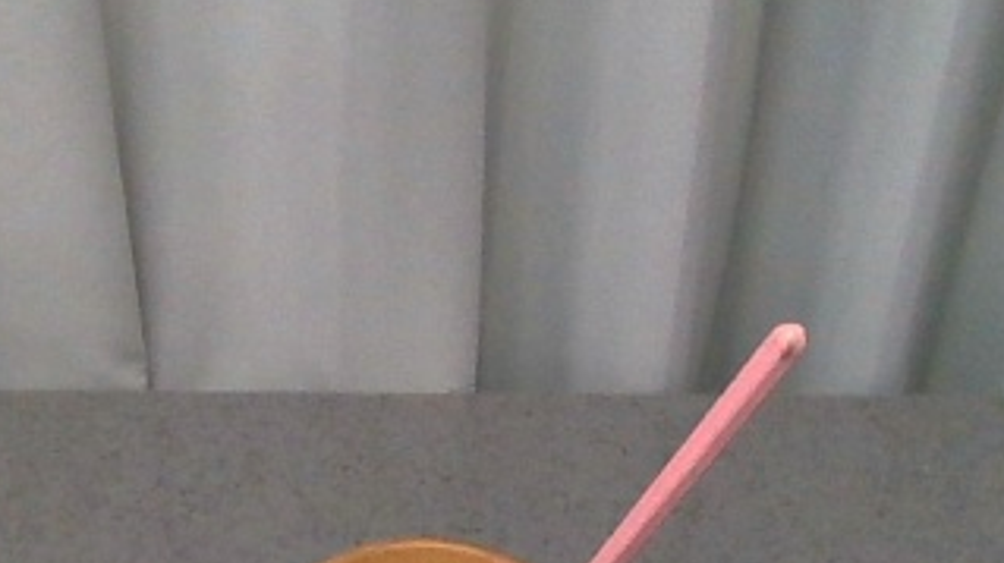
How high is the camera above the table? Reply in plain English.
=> It's 35.1 cm up.
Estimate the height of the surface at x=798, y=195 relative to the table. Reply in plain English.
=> Its height is 8.8 cm.
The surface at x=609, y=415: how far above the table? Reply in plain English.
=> Its height is 0.0 cm.
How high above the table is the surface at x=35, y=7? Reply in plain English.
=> Its height is 20.0 cm.
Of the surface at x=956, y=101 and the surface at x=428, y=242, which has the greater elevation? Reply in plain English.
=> It's the surface at x=956, y=101.
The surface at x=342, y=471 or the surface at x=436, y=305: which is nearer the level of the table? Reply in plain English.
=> It's the surface at x=342, y=471.
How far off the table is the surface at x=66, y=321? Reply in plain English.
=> It's 4.0 cm up.
